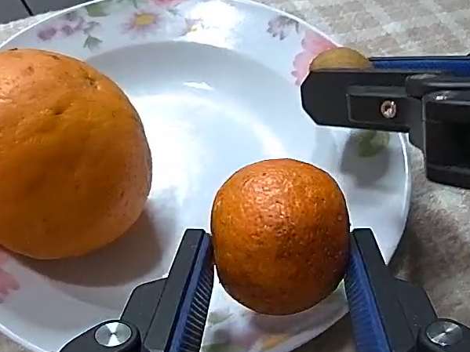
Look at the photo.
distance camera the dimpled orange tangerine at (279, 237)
10.5 cm

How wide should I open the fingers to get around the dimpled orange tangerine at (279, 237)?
3.4 cm

